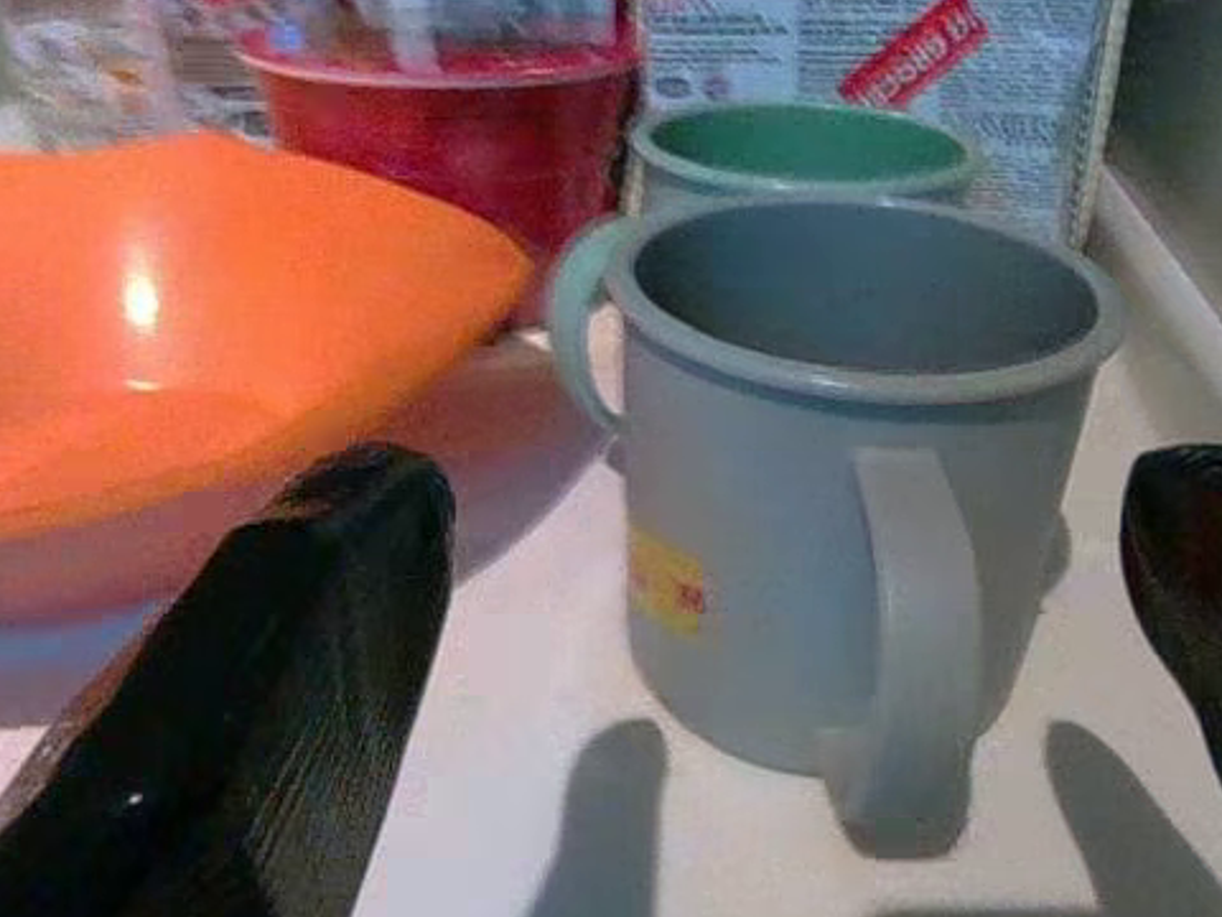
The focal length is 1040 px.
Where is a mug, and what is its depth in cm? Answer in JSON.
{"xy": [856, 378], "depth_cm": 13.4}
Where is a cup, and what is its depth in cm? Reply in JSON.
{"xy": [805, 149], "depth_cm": 26.4}
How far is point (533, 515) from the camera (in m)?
0.231
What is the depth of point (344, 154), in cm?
26.9
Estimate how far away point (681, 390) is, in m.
0.145
